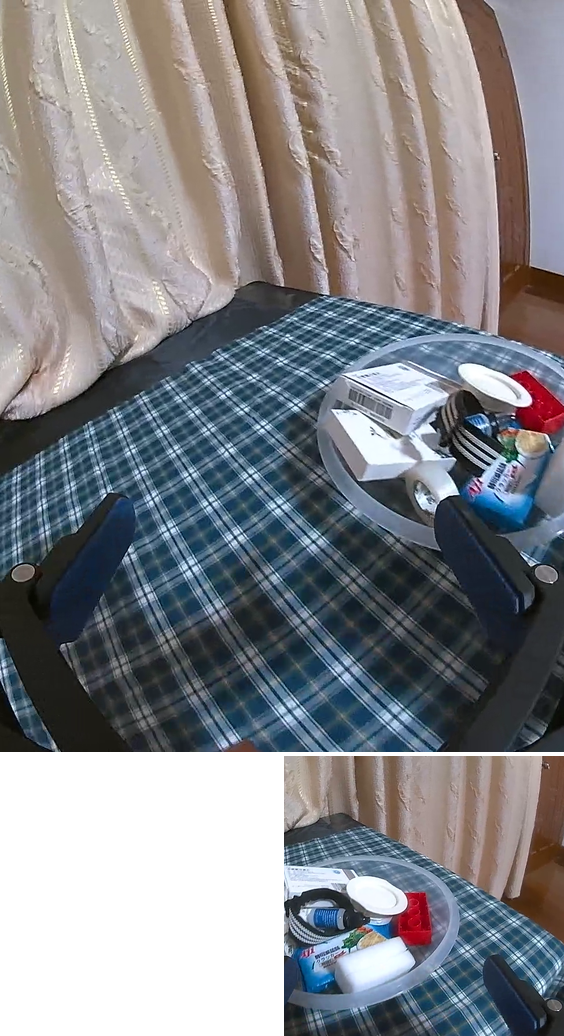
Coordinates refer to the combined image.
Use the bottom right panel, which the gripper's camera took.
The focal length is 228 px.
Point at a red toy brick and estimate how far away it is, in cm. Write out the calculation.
Pixel: (415, 923)
Opposite edges: (396, 918), (430, 918)
Span in pixels = 430 - 396 = 34 px
Actual span ≈ 3.4 cm
Depth = focal length * actual span / span in pixels = 228 * 3.4 / 34 = 22.8 cm
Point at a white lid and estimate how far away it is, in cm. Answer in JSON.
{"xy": [377, 898], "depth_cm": 23.1}
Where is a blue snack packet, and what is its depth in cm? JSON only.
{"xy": [323, 964], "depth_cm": 17.9}
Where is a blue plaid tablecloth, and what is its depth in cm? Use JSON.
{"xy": [482, 1001], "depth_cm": 16.0}
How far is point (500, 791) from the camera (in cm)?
90.1
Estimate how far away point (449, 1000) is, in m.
0.166
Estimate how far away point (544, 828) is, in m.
1.493
